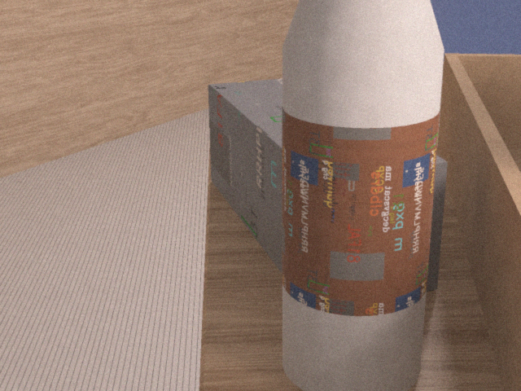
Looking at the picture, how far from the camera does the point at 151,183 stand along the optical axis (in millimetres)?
2963

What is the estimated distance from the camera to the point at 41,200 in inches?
110.57

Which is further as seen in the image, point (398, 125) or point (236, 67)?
point (236, 67)

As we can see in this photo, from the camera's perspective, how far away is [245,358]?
1.151 feet

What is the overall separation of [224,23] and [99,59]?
2.774ft

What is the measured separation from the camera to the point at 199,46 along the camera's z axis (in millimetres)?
3827

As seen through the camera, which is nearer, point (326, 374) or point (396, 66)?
point (396, 66)

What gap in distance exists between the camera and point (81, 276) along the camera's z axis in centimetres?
225.2

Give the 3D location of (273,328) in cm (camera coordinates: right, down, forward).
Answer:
(0.6, 6.3, 37.4)

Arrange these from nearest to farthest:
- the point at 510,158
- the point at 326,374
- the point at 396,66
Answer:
1. the point at 396,66
2. the point at 326,374
3. the point at 510,158

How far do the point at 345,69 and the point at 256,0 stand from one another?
3970 millimetres

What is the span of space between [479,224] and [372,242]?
13.5cm

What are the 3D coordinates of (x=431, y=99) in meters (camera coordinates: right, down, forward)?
(0.062, -0.034, 0.286)

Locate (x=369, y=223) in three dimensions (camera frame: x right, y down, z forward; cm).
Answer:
(4.0, 1.0, 29.1)

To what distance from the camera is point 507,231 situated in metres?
0.33

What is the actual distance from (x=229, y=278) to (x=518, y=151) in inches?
11.66

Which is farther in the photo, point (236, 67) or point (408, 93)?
point (236, 67)

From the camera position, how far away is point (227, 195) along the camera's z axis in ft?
1.71

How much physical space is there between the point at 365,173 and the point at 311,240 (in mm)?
35

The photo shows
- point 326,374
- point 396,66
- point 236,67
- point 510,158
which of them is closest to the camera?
point 396,66

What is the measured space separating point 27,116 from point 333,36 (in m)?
2.97

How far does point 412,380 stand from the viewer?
1.078 feet

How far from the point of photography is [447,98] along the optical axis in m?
0.58
